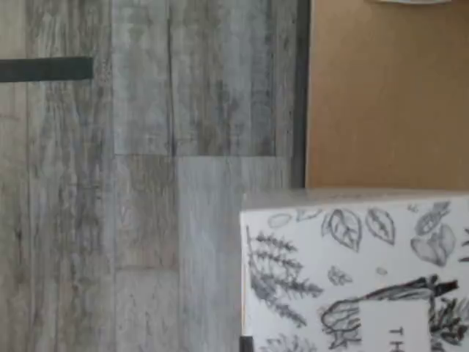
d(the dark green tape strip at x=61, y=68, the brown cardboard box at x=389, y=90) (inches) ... 10.2
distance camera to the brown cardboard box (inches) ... 11.4
